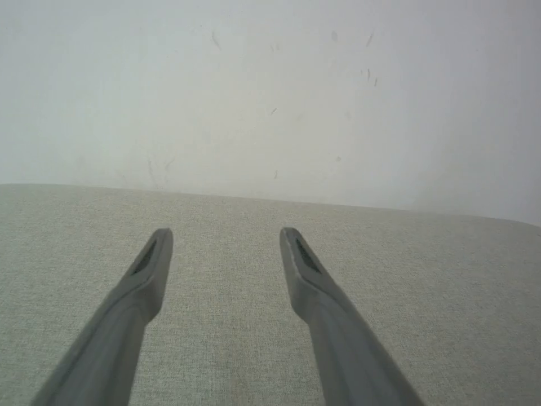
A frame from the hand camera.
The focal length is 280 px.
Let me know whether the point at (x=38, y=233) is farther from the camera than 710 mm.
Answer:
nope
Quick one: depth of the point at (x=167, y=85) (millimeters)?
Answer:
~486 mm
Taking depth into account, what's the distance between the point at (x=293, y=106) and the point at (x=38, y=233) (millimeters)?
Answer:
~457 mm
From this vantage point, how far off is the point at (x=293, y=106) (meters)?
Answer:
~0.54 m
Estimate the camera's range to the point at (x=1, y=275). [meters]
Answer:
~0.22 m
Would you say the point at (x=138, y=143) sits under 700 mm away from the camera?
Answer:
yep
